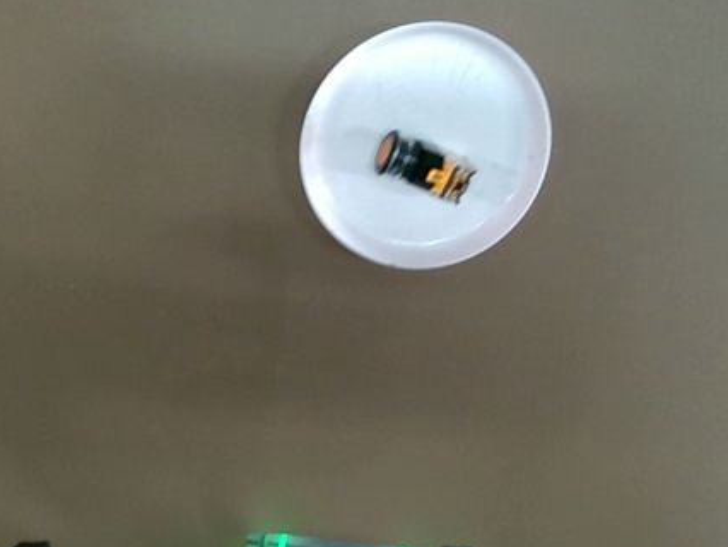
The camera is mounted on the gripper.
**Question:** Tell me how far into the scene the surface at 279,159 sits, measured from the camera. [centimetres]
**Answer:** 53.0 cm

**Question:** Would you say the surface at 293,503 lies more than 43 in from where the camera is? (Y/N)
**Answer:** N

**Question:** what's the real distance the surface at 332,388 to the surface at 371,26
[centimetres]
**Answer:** 31.5 cm

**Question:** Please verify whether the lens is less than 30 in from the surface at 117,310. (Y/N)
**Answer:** Y

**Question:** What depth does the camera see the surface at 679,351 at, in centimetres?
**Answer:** 60.7 cm

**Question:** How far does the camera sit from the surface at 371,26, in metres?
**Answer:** 0.492 m

